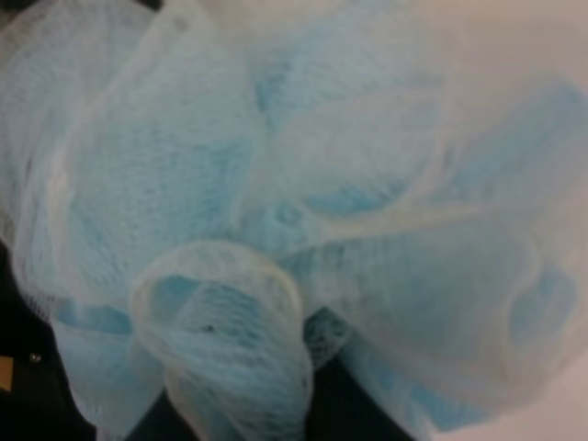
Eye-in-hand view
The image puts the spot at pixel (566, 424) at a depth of 27.3 cm.
